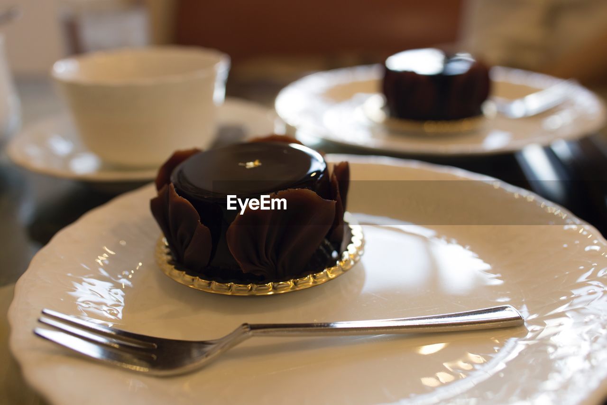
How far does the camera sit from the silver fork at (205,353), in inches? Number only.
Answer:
9.7
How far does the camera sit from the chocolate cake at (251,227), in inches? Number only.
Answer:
10.6
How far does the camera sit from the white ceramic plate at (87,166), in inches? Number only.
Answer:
15.6
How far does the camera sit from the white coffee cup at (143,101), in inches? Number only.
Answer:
14.6
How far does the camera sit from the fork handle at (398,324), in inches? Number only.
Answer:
10.1
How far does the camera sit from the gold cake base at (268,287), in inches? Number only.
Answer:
10.8
